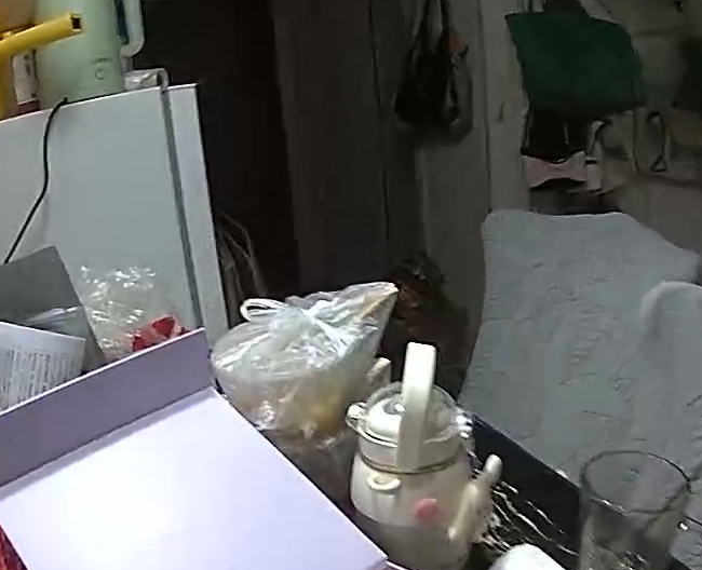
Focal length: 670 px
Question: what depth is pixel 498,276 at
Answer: approximately 111.5 centimeters

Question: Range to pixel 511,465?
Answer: approximately 68.3 centimeters

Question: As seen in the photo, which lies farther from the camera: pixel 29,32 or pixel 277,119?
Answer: pixel 277,119

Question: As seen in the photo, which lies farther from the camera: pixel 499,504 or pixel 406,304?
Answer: pixel 406,304

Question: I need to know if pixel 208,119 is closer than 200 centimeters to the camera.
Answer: no

